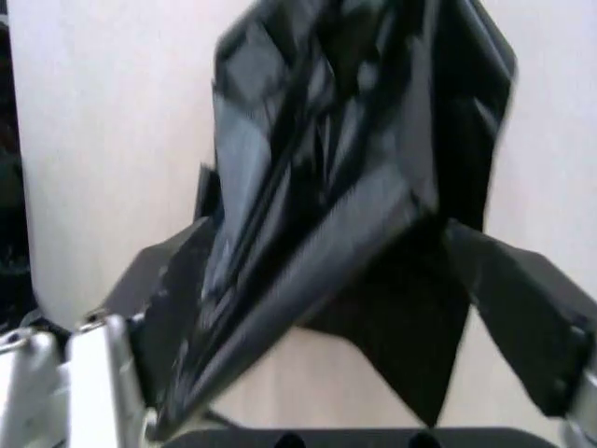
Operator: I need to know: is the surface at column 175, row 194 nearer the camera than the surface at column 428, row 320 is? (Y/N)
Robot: N
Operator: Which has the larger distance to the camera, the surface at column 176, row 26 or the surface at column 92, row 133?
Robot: the surface at column 92, row 133
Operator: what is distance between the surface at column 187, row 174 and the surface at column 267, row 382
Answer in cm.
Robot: roughly 24.9 centimetres
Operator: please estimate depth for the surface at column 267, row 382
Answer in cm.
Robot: roughly 43.4 centimetres
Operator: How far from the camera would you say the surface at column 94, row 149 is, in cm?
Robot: roughly 48.1 centimetres
